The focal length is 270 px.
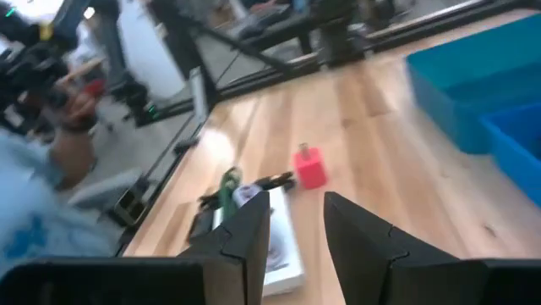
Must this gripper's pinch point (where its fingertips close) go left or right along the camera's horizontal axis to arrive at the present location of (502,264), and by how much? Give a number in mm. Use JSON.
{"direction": "right", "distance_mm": 19}

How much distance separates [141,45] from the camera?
394.2 centimetres

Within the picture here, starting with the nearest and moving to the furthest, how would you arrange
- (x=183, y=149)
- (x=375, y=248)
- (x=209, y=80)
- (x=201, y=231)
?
(x=375, y=248)
(x=201, y=231)
(x=183, y=149)
(x=209, y=80)

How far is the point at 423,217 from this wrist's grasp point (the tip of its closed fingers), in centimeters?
20.9

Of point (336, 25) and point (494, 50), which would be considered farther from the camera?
point (336, 25)

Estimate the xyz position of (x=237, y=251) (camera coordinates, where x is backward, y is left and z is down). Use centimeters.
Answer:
(-6.1, 0.8, 2.1)

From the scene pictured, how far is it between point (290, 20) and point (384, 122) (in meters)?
0.819

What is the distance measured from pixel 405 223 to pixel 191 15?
0.655 metres

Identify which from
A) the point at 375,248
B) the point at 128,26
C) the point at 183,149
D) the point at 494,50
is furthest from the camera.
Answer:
the point at 128,26

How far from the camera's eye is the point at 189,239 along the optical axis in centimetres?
31.1

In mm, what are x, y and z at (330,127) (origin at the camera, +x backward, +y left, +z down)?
(-457, -99, -46)

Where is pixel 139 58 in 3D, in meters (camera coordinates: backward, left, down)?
(-3.990, 1.945, -1.421)

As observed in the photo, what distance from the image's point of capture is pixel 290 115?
547mm

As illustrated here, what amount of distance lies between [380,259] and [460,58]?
461 millimetres

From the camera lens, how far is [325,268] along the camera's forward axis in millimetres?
258

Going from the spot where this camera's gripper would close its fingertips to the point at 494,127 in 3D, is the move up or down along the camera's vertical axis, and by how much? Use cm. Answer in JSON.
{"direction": "up", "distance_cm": 4.3}

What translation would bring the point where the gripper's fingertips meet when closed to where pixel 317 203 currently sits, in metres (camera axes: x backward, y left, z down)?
(-0.219, -0.044, 0.040)

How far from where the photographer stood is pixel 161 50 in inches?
160.63

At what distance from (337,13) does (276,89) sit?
8.65 inches

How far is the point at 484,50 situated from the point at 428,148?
0.198 meters

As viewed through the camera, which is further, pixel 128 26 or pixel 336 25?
pixel 128 26

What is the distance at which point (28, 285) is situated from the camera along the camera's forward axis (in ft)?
0.118

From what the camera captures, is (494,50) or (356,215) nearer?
(356,215)

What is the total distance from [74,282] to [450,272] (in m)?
0.054

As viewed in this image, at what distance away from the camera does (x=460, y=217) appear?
0.819 feet

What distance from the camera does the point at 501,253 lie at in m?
0.214

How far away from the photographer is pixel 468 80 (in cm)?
41.9
